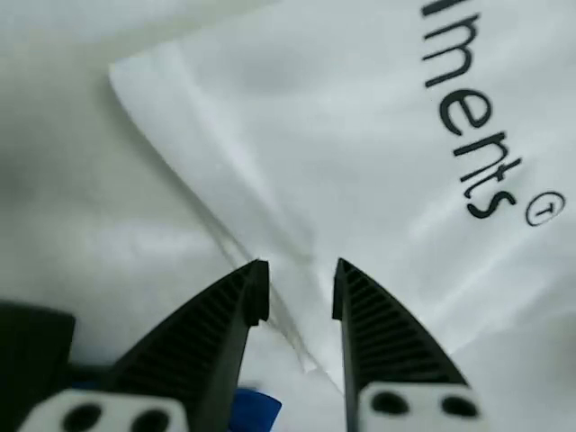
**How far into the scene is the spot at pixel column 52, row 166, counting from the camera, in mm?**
124 mm

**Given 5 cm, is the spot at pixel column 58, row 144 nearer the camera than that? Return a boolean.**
false

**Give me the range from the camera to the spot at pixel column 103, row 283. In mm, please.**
147 mm

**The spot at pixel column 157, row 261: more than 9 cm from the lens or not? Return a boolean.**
true

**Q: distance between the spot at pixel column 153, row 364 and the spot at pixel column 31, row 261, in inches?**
3.1 in

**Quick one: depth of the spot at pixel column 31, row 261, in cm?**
13.8 cm

